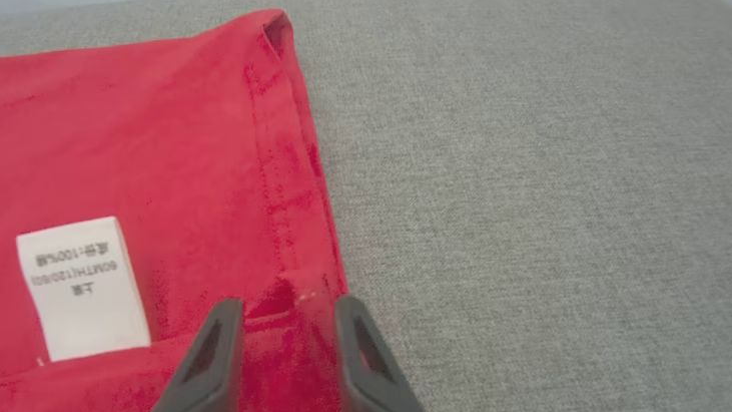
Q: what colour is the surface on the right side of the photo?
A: grey
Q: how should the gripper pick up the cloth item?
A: pinch a folded edge gently and lift slowly, without pulling on the tag.
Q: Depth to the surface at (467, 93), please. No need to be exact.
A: 22cm
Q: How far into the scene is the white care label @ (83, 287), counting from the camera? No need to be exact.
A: 12cm
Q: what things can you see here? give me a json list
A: ["red fabric garment", "white label", "grey woven fabric surface", "gripper fingers"]
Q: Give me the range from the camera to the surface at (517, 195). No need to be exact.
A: 18cm
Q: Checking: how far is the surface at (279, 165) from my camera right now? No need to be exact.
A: 18cm
